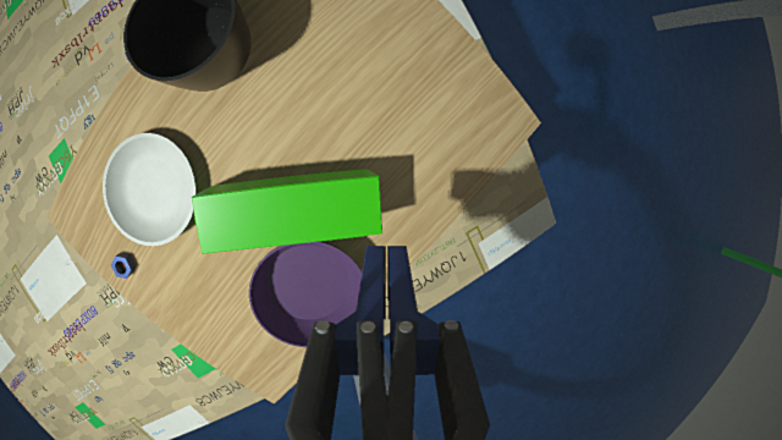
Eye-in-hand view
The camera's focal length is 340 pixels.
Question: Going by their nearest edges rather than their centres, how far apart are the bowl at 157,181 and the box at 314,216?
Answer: approx. 0.010 metres

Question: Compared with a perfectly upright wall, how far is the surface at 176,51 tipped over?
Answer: approx. 90°

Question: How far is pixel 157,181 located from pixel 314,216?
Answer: approx. 0.140 metres

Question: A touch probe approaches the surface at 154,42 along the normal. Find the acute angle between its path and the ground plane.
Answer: approx. 2°

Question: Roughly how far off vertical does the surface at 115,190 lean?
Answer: approx. 49°

